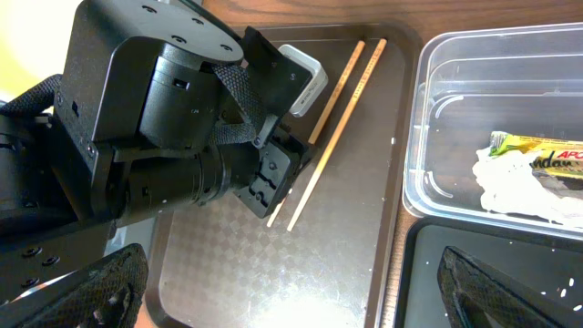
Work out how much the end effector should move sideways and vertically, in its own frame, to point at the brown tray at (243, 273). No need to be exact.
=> 0.05 meters left / 0.19 meters down
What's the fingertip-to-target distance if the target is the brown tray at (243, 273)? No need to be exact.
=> 0.28 meters
